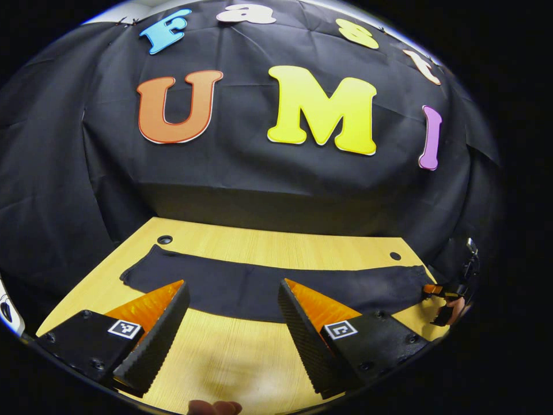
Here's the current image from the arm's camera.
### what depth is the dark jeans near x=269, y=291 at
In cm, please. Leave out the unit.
38.6

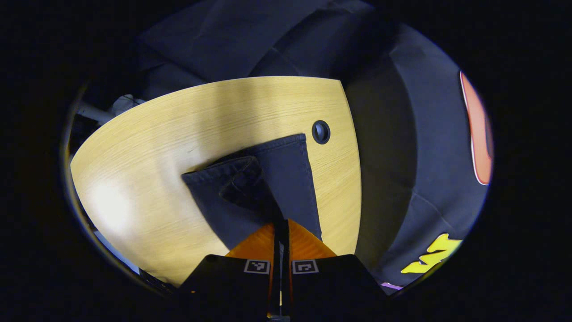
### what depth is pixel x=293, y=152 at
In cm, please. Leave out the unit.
25.8

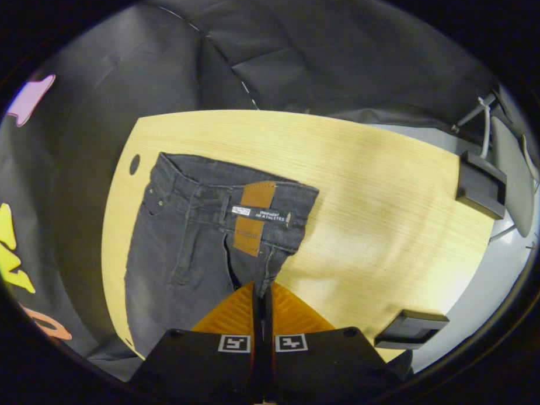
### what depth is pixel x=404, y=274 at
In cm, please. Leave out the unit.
13.0

